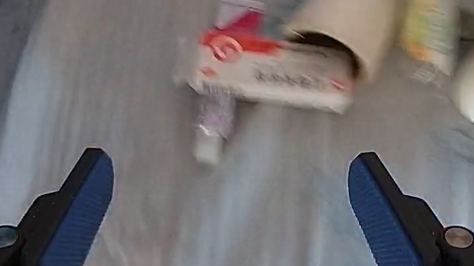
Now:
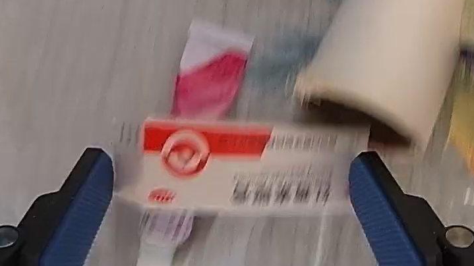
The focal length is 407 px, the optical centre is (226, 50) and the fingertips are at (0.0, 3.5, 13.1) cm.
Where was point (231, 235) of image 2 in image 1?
[261, 128]
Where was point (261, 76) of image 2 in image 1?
[271, 26]
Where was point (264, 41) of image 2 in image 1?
[271, 5]
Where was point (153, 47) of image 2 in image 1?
[196, 13]
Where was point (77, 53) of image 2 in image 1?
[142, 21]
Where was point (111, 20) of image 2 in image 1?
out of view
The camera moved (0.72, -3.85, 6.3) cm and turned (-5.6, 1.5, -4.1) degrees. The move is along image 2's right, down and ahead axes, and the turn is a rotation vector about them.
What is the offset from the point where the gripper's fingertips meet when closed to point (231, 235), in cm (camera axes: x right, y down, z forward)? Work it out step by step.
Same point in image 1: (261, 128)
Lens distortion: too large to triangulate
Depth ≈ 11.6 cm
Right of the camera ≈ 0.2 cm
Down from the camera ≈ 5.7 cm
Offset = (right, down, depth) − fingertips = (0.2, 5.7, 11.6) − (0.0, 3.5, 13.1) = (0.2, 2.2, -1.5) cm
Would closing now pinch that exact spot? maybe
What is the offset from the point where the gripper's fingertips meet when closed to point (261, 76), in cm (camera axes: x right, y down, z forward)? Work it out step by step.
Same point in image 1: (271, 26)
Lens distortion: small
With the camera's turn undone = (271, 26) rotated by (5.6, -1.5, 4.1) degrees = (264, -11)
Shift in y = -11 − 76 = -87 px
Pixels from centre = -11 − 50 = -61 px
Depth = (focal length × move down − pixels from centre × move ahead) / shift = (407 × (-3.85) − (-61) × 6.3) / (-87) = (-1566.95 − (-384.3)) / (-87) = -1182.65 / (-87) = 13.6 cm
Right of the camera = (x − centre x) × depth / focal length = (261 − 226) × 13.6 / 407 = 1.2 cm
Down from the camera = (y − centre y) × depth / focal length = (76 − 50) × 13.6 / 407 = 0.9 cm
Offset = (right, down, depth) − fingertips = (1.2, 0.9, 13.6) − (0.0, 3.5, 13.1) = (1.2, -2.6, 0.5) cm
Would closing now pinch that exact spot? no
